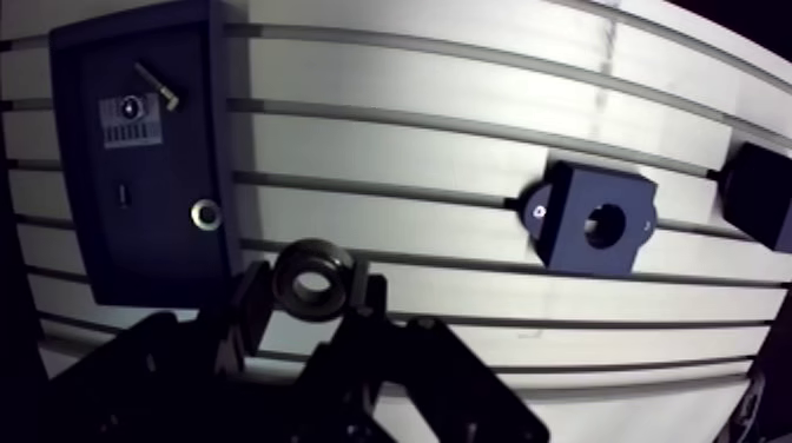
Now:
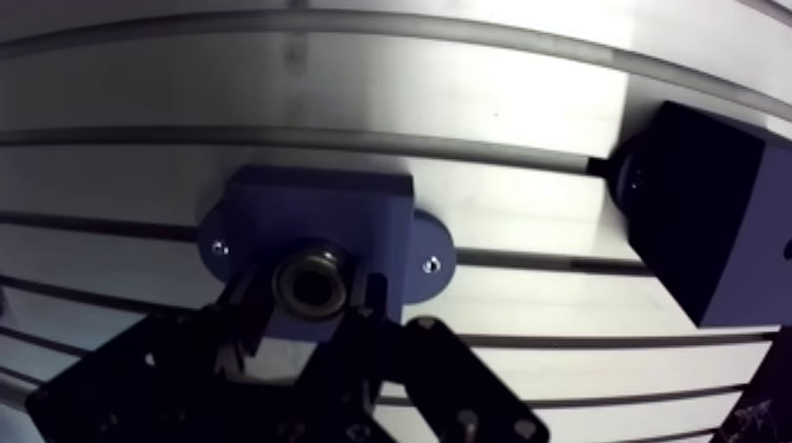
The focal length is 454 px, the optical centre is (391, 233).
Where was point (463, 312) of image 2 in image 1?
[647, 258]
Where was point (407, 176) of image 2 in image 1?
[639, 174]
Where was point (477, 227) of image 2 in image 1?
[663, 206]
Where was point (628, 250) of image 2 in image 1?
[723, 222]
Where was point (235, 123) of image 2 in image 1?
[561, 133]
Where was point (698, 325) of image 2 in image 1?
[773, 250]
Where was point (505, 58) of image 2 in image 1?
[686, 116]
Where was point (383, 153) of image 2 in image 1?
[630, 161]
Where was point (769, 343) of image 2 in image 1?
[785, 290]
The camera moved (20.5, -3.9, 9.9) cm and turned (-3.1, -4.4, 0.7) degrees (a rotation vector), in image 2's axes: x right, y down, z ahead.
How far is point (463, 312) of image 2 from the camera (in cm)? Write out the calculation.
Same point in image 1: (647, 258)
Lens distortion: too large to triangulate
Depth ~ 22.1 cm
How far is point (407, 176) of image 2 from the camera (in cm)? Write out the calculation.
Same point in image 1: (639, 174)
Lens distortion: too large to triangulate
Depth ~ 18.9 cm
